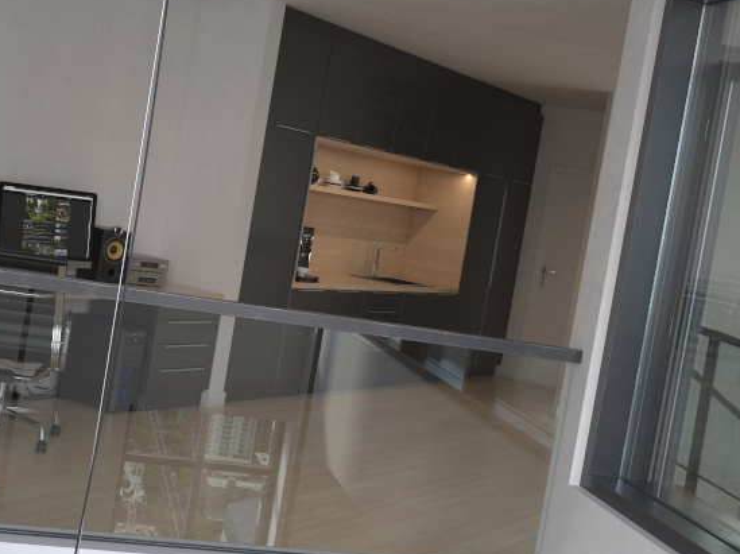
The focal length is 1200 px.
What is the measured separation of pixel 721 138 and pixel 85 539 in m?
2.62

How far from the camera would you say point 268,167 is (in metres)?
8.01

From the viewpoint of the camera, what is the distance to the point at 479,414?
451cm

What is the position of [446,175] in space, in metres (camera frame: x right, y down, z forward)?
(0.70, -0.92, 10.81)

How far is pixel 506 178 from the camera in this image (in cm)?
1116

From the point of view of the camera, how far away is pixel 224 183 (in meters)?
7.88

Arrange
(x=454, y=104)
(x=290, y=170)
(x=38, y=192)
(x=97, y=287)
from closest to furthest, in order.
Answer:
(x=97, y=287) < (x=38, y=192) < (x=290, y=170) < (x=454, y=104)

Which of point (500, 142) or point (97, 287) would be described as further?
point (500, 142)

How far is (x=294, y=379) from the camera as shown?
4328mm

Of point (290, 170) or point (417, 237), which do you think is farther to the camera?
point (417, 237)

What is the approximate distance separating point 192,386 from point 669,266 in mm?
1776

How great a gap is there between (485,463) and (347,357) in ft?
2.25

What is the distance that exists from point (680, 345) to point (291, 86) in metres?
4.47

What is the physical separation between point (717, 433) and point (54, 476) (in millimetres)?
2249

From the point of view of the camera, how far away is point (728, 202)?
401 cm

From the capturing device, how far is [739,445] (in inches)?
147

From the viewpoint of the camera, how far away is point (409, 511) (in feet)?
14.7

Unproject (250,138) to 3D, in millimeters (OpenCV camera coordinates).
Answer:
(-779, -904, 7780)

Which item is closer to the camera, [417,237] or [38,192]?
[38,192]

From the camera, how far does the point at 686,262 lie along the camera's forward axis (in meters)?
4.23

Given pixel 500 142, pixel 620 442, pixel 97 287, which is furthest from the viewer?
pixel 500 142

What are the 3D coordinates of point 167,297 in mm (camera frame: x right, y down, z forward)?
(-702, 70, 4171)

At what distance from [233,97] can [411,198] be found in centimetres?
336
